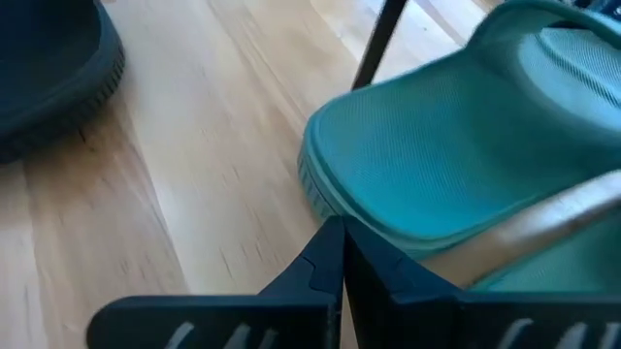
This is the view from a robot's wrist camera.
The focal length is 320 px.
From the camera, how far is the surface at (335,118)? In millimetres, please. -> 138 mm.
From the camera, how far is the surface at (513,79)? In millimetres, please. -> 177 mm.
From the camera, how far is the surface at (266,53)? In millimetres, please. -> 195 mm.
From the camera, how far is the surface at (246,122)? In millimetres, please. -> 164 mm.
